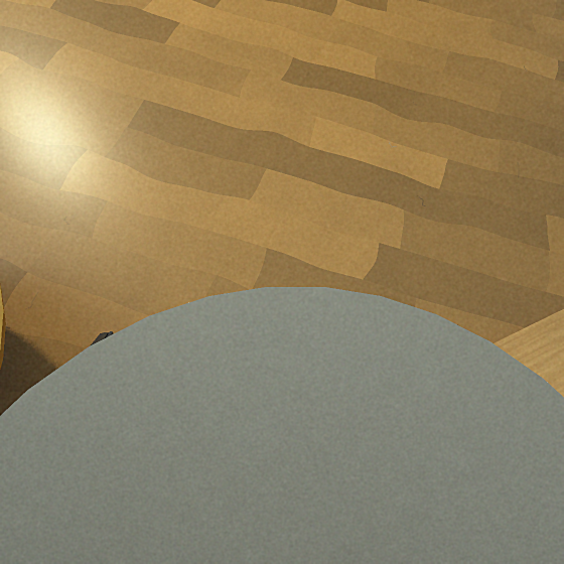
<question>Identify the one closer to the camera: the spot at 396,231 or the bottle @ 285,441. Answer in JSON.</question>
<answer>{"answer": "bottle @ 285,441"}</answer>
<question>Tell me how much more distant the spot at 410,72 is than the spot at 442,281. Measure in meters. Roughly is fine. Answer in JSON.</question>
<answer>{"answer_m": 0.06}</answer>
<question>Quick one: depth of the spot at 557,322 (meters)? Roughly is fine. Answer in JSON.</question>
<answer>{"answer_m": 0.19}</answer>
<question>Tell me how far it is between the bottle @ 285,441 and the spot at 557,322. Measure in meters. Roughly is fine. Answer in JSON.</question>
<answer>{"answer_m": 0.21}</answer>
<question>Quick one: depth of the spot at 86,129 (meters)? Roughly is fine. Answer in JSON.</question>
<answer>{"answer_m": 0.21}</answer>
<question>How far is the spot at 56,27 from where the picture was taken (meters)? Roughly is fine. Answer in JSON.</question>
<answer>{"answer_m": 0.24}</answer>
